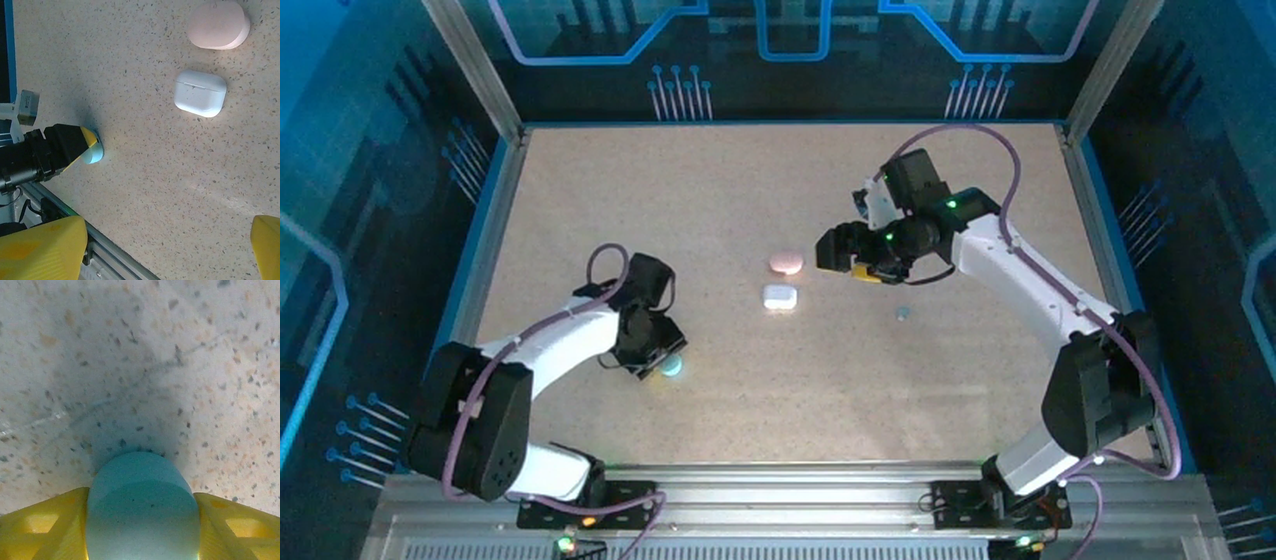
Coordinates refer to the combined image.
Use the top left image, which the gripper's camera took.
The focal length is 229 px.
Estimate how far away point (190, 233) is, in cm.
29.8
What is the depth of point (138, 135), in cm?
33.0
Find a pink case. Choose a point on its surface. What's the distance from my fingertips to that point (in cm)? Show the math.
Where the fingertips would meet: pixel (168, 227), depth ~ 9.3 cm
Pink case: pixel (217, 24), depth ~ 21.0 cm
Ahead = object depth - fingertip depth = 21.0 - 9.3 = 11.7 cm
Right of the fingertips ~ 4.8 cm
Down from the fingertips ~ -14.3 cm
Straight-line distance = sqrt(ahead**2 + right**2 + down**2) = sqrt(11.7**2 + 4.8**2 + (-14.3)**2) = 19.1 cm
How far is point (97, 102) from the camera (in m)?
0.38
